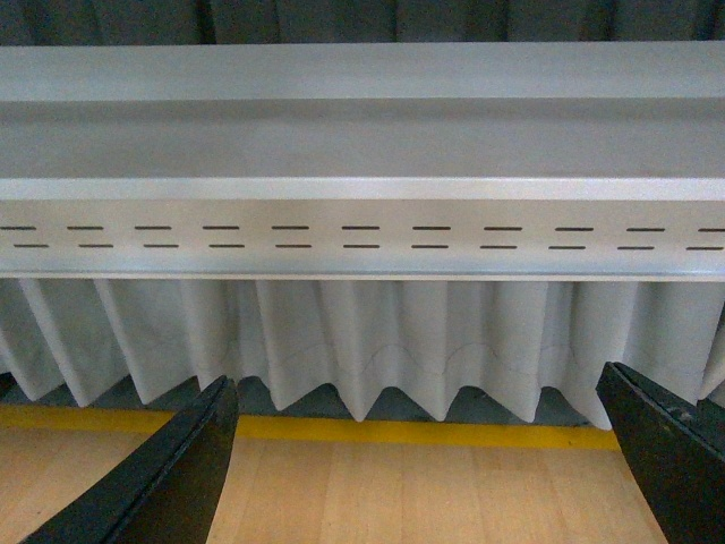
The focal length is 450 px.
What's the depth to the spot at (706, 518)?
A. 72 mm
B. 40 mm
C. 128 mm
A
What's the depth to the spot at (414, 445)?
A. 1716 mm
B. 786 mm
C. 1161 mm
B
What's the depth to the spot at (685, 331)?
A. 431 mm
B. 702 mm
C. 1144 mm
B
